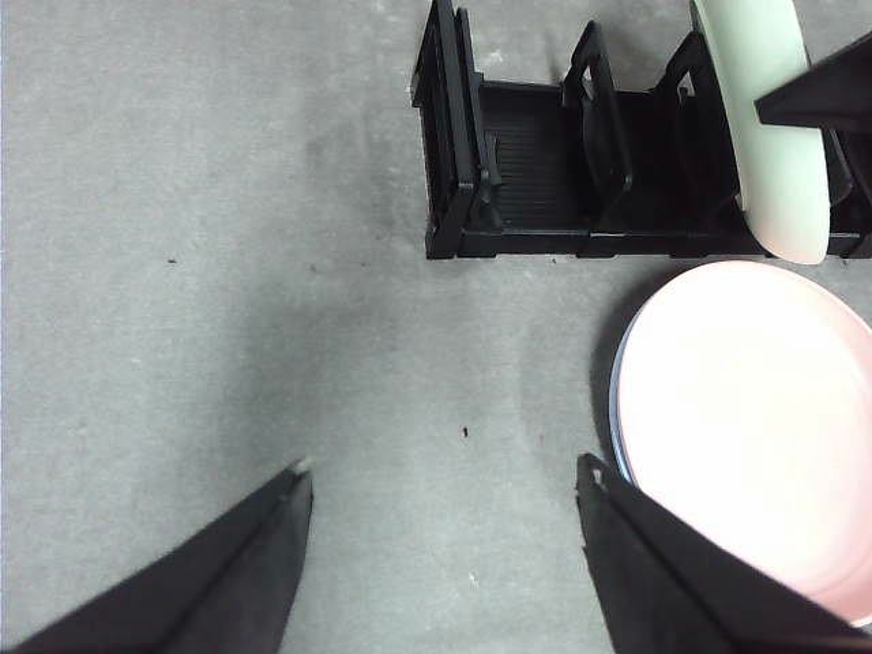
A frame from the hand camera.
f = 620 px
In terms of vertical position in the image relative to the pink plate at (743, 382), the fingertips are further down.
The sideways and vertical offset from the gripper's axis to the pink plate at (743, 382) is 17.7 cm to the right and 9.1 cm down.
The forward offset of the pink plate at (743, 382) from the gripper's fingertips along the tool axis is 23.4 cm.
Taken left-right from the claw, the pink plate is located 17.7 cm to the right.
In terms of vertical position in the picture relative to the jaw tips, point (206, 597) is further down.
